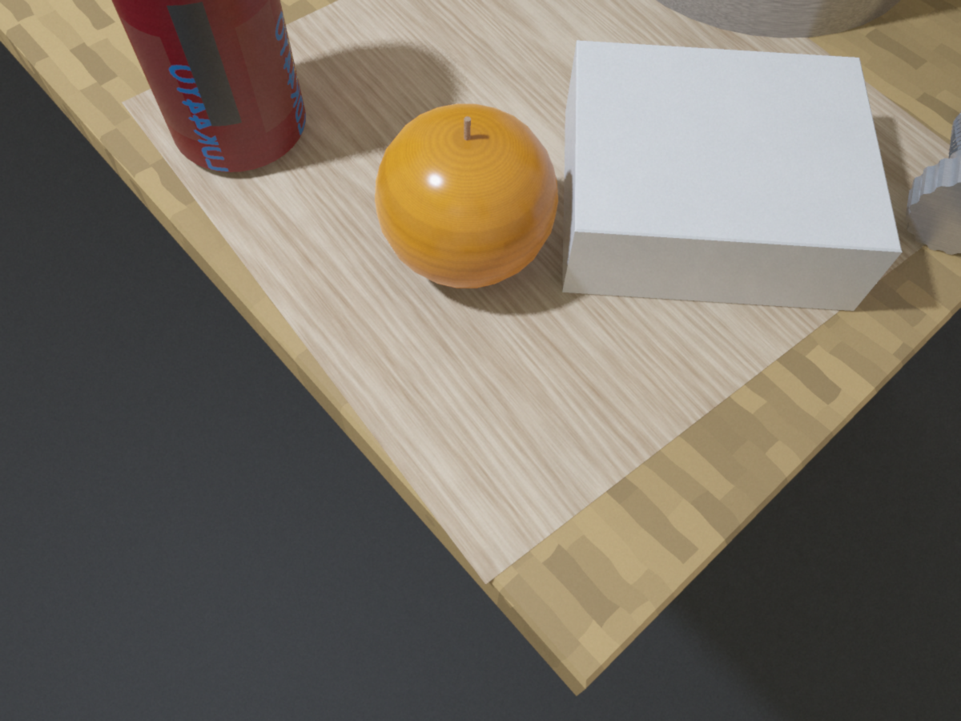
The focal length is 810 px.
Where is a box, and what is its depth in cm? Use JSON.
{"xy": [723, 178], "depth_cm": 34.1}
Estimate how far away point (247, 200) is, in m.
0.39
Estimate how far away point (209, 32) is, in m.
0.32
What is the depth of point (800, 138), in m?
0.35
